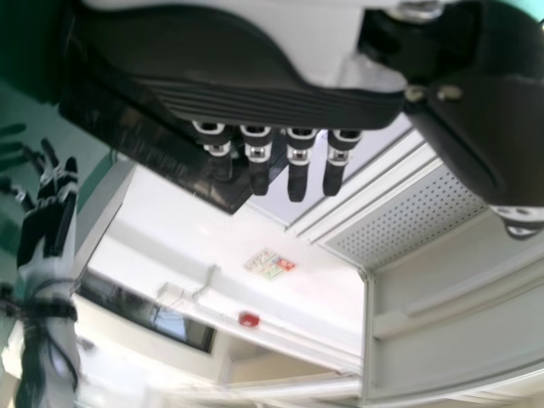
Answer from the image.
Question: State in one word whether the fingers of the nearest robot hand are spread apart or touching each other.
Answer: Apart

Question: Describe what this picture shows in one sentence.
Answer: A black and white robotic hand with four fingers hangs across the top of a tilted view of a white indoor space, with another dark robotic hand at the left.

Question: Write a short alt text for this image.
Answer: A robot hand seen close up in a white room, with a second mechanical hand off to the left.

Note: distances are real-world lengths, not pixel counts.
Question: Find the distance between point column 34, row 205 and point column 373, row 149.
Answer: 62.6 centimeters

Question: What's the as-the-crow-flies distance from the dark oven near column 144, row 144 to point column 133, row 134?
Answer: 1.6 centimeters

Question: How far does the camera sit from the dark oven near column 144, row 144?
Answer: 32.1 centimeters

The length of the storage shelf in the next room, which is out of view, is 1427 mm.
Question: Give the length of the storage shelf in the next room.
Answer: The storage shelf in the next room is 1427 mm long.

